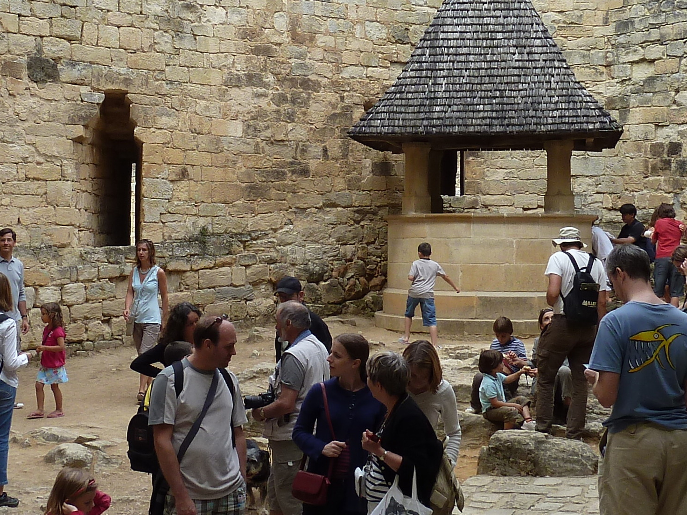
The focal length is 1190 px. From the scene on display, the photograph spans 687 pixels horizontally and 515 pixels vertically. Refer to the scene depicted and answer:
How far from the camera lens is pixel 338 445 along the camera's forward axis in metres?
4.86

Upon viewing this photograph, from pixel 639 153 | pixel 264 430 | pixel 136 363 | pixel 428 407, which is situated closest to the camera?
pixel 428 407

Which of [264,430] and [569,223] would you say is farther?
[569,223]

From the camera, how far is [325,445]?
194 inches

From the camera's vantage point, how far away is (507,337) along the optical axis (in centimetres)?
930

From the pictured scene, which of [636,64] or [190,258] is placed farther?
[636,64]

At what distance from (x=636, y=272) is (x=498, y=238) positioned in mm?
8845

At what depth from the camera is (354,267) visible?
1521 cm

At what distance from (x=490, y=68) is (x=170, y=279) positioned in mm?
4488

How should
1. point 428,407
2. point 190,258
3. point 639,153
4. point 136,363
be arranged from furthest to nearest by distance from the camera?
1. point 639,153
2. point 190,258
3. point 136,363
4. point 428,407

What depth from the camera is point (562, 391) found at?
28.8 ft

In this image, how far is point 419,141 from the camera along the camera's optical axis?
1397cm

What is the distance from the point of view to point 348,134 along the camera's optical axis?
586 inches

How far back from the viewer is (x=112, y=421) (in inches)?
387

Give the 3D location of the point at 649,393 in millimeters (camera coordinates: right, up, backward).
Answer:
(1120, -491, -4495)

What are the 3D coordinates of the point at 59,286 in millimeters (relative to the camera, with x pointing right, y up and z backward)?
(-2835, -280, -11899)

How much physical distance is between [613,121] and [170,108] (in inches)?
197

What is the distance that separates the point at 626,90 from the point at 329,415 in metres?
12.2

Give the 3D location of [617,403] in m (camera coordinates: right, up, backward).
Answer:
(1.01, -0.53, -4.55)

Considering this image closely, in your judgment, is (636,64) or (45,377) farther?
(636,64)

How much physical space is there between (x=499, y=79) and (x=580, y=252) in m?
6.13

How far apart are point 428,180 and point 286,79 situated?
7.02 feet

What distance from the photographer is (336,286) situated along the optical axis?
15007 mm
